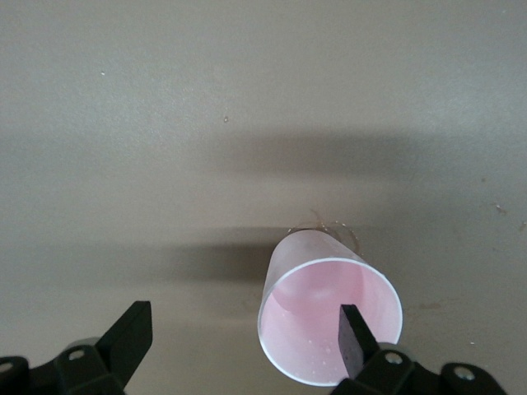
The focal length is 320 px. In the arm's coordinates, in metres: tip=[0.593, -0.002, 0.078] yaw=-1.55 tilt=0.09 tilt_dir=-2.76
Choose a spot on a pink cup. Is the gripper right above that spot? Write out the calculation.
Pink cup: pixel (315, 275)
Where the gripper would land: (249, 262)
Error right in the picture ≈ 0.052 m
Error up in the picture ≈ -0.011 m
Picture right, in the arm's axes = (cos(yaw), sin(yaw)) = (cos(-1.55), sin(-1.55)) = (0.021, -1.000)
Picture up, in the arm's axes = (-sin(yaw), cos(yaw)) = (1.000, 0.021)
Move = error right × picture right + error up × picture up = 0.052 × (0.021, -1.000) + (-0.011) × (1.000, 0.021) = (-0.010, -0.052) m
Goal = tip + move = (0.593, -0.002) + (-0.010, -0.052) = (0.583, -0.054) m
Distance to move = √((-0.010)² + (-0.052)²) = 0.053 m
Lined up (within 0.02 m)? 0.053 ≥ 0.02, so no
